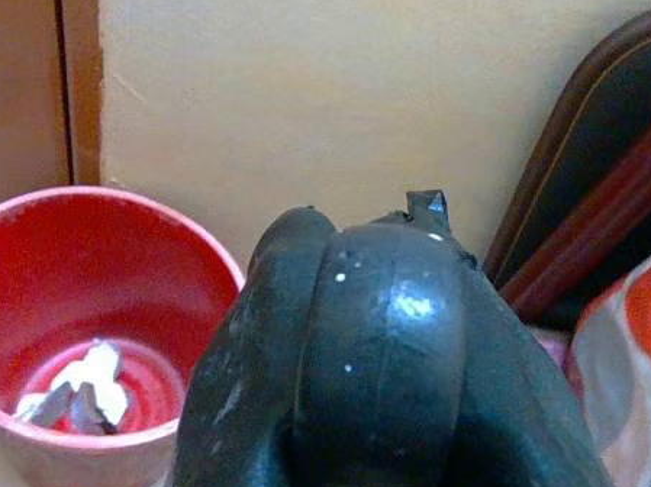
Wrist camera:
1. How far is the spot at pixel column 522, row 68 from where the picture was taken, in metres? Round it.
Estimated at 0.53m.
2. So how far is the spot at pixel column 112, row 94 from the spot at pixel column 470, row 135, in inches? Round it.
14in
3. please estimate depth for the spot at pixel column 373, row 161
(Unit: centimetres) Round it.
Approximately 62cm.
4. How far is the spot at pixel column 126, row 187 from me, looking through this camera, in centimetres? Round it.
Roughly 68cm.
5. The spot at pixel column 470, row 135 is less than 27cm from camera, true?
nope
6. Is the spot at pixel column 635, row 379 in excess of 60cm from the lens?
nope
